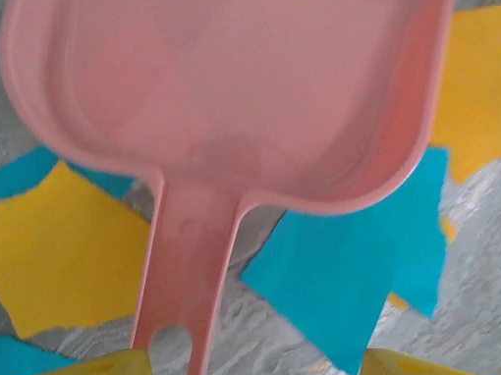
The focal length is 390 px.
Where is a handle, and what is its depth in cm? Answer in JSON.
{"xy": [196, 216], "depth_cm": 11.8}
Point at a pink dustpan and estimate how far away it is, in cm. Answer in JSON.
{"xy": [240, 100], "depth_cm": 14.8}
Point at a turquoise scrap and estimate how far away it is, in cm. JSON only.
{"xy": [20, 176], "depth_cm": 14.5}
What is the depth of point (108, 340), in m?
0.15
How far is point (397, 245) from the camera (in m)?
0.16
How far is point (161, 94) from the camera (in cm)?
14.6
